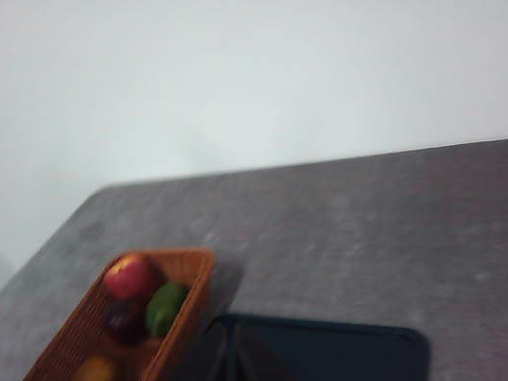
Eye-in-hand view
How far must I push the gripper forward so the fingertips line up with the flat black tray at <338, 374>? I need it in cm. 27.9 centimetres.
How big a vertical shift, in the tool frame, aims the gripper at the flat black tray at <338, 374>? I need it in cm. Down by 23.9 centimetres.
From the wrist camera view, is the flat black tray at <338, 374> on the gripper's left side? Return a boolean. False
